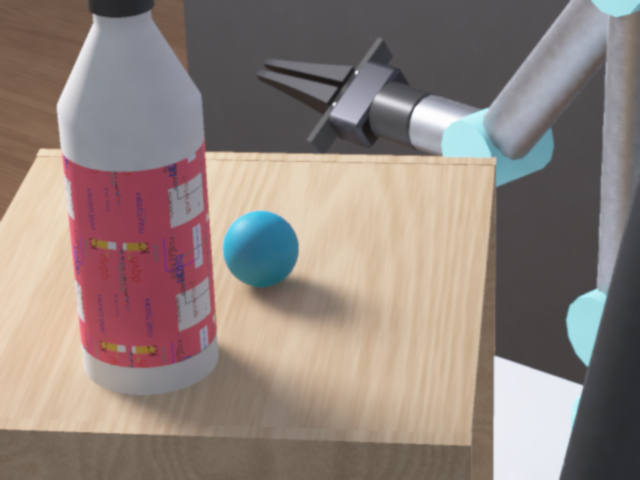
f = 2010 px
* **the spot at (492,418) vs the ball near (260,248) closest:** the ball near (260,248)
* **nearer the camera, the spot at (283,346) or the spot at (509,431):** the spot at (283,346)
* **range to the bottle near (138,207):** 91.2cm
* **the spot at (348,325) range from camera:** 101.0cm
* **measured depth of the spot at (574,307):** 142.5cm
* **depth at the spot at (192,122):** 91.2cm
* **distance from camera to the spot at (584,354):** 143.3cm
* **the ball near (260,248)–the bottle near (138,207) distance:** 12.5cm
